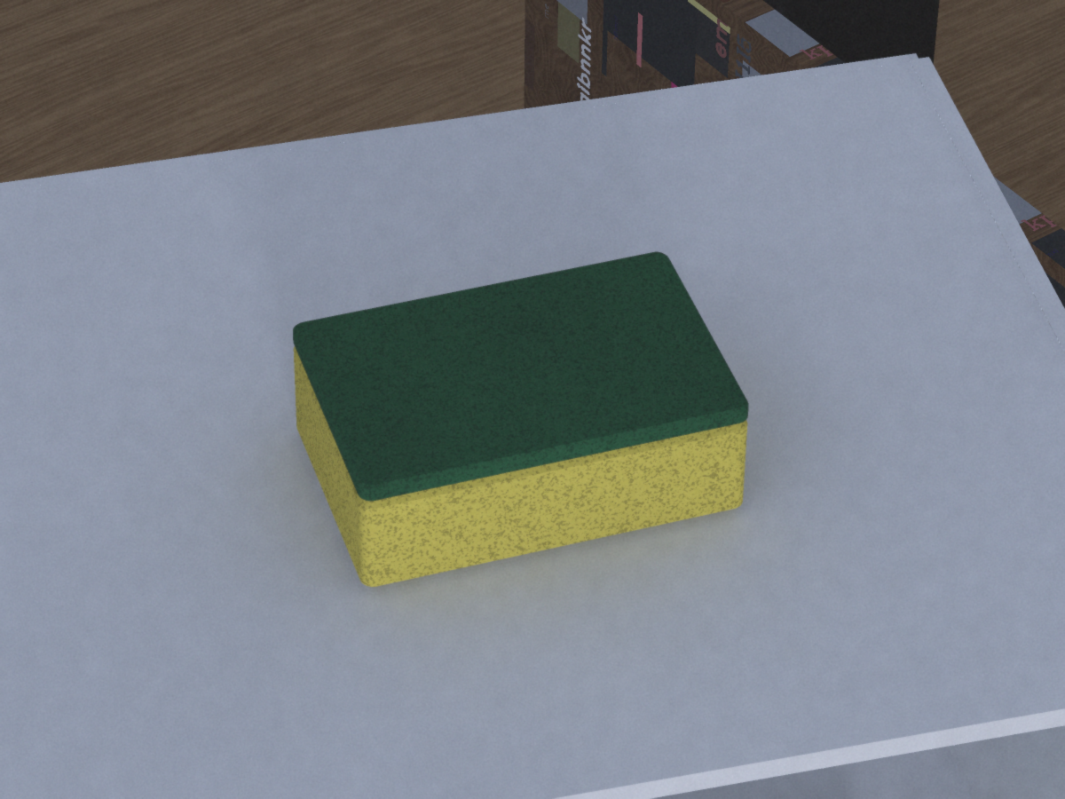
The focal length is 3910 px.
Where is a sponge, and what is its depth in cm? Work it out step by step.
Position in the image: (518, 417)
Edges: (311, 460), (730, 369)
Apparent span = sqrt((730 - 311)^2 + (460 - 369)^2) = 429 px
True span: about 12.2 cm
Distance from the camera = focal length * true span / apparent span = 3910 * 12.2 / 429 = 111.2 cm
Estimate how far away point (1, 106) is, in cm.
385.9
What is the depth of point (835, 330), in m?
1.177
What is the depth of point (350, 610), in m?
1.085
